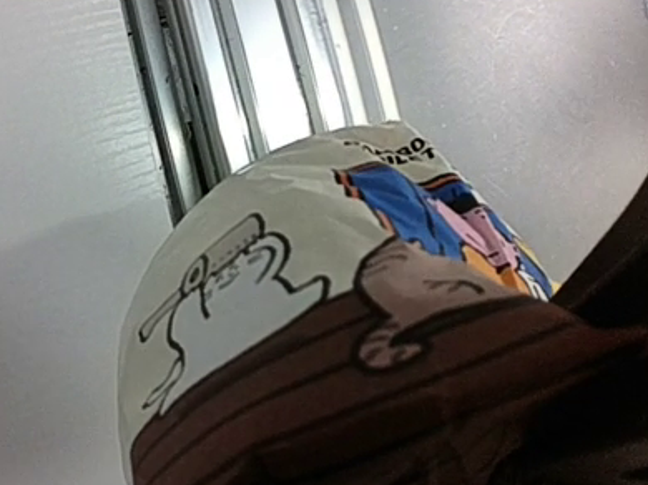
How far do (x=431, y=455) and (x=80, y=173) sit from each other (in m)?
0.19

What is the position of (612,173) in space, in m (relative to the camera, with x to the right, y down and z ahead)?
(0.200, -0.046, 0.357)

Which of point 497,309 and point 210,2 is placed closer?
point 497,309

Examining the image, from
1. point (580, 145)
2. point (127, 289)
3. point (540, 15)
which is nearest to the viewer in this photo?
point (127, 289)

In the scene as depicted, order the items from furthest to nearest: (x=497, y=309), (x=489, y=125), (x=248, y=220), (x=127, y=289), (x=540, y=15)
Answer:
(x=540, y=15) > (x=489, y=125) > (x=127, y=289) > (x=248, y=220) > (x=497, y=309)

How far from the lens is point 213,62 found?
216mm

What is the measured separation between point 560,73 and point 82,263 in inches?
11.57

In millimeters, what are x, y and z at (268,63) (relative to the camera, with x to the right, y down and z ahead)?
(-22, -74, 227)

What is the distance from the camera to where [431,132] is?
27.0 centimetres

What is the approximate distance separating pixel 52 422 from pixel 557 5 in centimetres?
36.4

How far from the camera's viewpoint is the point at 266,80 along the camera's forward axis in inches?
8.92

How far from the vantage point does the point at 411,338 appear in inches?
2.13

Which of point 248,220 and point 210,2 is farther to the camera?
point 210,2

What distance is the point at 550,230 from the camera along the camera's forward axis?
1.052ft

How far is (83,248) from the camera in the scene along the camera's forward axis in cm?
20.2

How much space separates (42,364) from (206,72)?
0.13 metres

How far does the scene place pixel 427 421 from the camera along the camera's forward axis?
0.162ft

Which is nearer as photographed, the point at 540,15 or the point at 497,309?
the point at 497,309

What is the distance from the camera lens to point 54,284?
0.646 feet

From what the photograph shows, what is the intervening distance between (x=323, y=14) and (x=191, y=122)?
7.7 cm

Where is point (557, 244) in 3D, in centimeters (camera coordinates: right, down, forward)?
(14.1, 0.2, 32.4)

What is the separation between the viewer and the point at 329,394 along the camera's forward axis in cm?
5.2

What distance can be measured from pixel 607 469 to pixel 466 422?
0.02m
